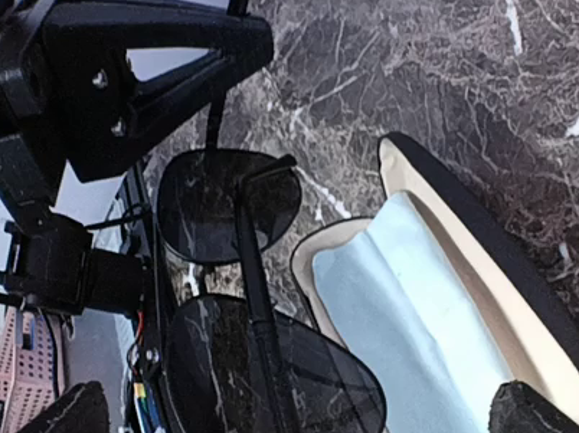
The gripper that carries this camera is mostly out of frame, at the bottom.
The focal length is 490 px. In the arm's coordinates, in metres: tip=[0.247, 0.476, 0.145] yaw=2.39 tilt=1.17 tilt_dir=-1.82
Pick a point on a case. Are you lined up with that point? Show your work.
Case: at (559, 366)
Going straight down, the gripper lands at: (378, 413)
Gap right in the picture: about 0.025 m
Gap up in the picture: about 0.008 m
Picture right, in the arm's axes = (cos(yaw), sin(yaw)) = (cos(2.39), sin(2.39)) = (-0.731, 0.683)
Picture up, in the arm's axes = (-sin(yaw), cos(yaw)) = (-0.683, -0.731)
Move = gap right * picture right + gap up * picture up = 0.025 * (-0.731, 0.683) + 0.008 * (-0.683, -0.731) = (-0.024, 0.011) m
New position = tip + move = (0.247, 0.476) + (-0.024, 0.011) = (0.223, 0.487) m
Length of the move = sqrt((-0.024)^2 + 0.011^2) = 0.026 m
Lined up (within 0.02 m)? 0.026 >= 0.02, so no
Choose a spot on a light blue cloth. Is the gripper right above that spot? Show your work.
Light blue cloth: at (402, 310)
Going straight down, the gripper lands at: (378, 413)
Gap right in the picture: about -0.061 m (measured parallel to the ground, though from here the point appears right of the landing spot)
Gap up in the picture: about 0.048 m
Picture right, in the arm's axes = (cos(yaw), sin(yaw)) = (cos(2.39), sin(2.39)) = (-0.731, 0.683)
Picture up, in the arm's axes = (-sin(yaw), cos(yaw)) = (-0.683, -0.731)
Move = gap right * picture right + gap up * picture up = -0.061 * (-0.731, 0.683) + 0.048 * (-0.683, -0.731) = (0.012, -0.077) m
New position = tip + move = (0.247, 0.476) + (0.012, -0.077) = (0.259, 0.399) m
Length of the move = sqrt(0.012^2 + (-0.077)^2) = 0.078 m
Lined up (within 0.02 m)? 0.078 >= 0.02, so no
